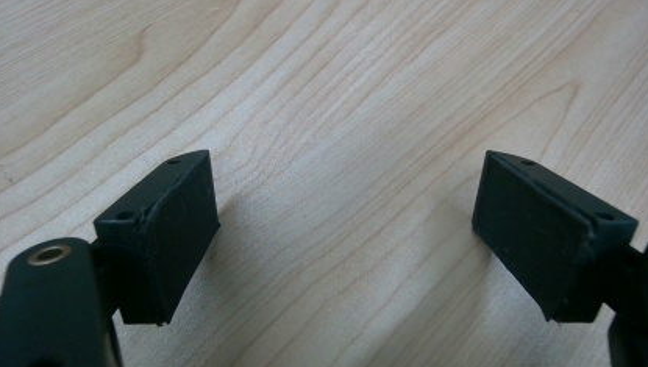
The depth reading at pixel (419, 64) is 128 millimeters.
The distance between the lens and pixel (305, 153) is 112 millimeters.
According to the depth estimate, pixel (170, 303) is 71 millimeters from the camera.
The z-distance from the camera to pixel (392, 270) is 98 millimeters.
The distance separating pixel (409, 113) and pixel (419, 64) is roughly 23 millimeters.
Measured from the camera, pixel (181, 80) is 123 millimeters away.
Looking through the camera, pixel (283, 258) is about 99 millimeters away.
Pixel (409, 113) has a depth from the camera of 119 millimeters.
